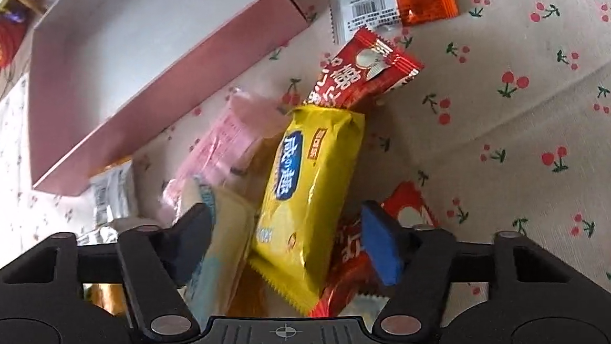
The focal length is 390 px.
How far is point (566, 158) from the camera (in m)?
0.14
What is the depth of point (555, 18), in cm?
15.4
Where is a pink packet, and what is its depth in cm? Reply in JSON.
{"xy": [249, 119], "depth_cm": 21.1}
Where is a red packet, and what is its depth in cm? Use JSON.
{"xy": [369, 67], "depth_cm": 17.7}
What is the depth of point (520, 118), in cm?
15.4
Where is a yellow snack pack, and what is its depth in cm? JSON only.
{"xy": [310, 176], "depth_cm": 15.5}
